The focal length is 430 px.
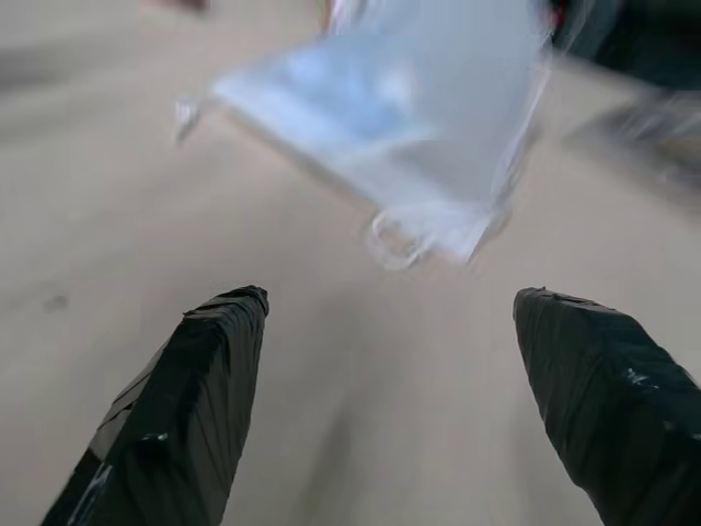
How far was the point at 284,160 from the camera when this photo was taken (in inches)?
10.33

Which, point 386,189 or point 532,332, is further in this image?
point 386,189

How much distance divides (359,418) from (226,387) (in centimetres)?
8.2

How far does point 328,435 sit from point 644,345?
98 mm

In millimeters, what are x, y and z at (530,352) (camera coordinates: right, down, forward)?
(40, 19, 93)

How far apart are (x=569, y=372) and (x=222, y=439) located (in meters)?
0.06

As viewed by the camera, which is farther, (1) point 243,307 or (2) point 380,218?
(2) point 380,218

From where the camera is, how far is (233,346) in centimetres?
7.5

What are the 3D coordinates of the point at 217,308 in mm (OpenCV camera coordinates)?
(-24, 9, 82)

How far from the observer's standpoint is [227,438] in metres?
0.07

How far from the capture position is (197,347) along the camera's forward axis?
0.219 feet

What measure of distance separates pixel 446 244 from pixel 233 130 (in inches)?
6.05

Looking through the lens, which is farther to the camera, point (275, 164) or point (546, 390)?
point (275, 164)

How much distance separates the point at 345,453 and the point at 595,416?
8.6 cm

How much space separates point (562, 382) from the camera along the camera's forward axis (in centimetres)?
7.7

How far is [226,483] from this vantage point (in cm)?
7.2

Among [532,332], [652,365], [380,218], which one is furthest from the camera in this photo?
[380,218]

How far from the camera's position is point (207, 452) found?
63 millimetres

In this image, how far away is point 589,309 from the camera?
7.6cm

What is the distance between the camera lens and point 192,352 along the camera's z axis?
0.07 metres

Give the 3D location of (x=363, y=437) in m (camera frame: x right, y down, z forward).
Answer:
(0.006, 0.056, 0.140)

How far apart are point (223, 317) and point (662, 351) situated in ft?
0.23

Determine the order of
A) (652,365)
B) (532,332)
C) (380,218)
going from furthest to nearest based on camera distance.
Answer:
(380,218) > (532,332) > (652,365)
